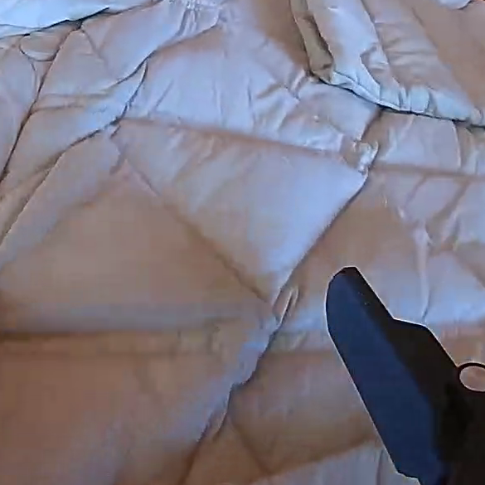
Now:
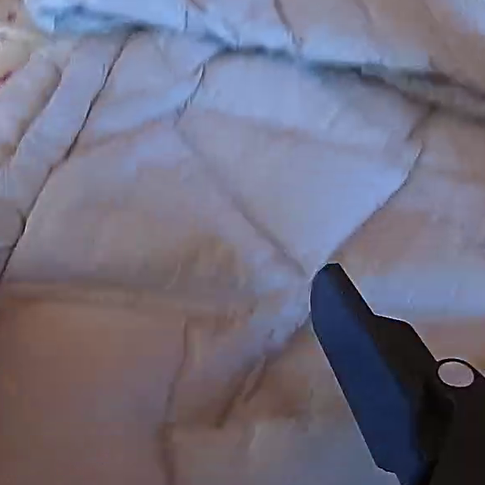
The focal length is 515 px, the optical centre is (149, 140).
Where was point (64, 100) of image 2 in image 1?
out of view
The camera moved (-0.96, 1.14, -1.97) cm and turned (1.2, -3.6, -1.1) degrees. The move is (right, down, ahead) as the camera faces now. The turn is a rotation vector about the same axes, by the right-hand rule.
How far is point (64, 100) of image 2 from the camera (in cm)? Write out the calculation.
In image 1: out of view, so can't triangulate
Depth by eye ≈ 17.1 cm
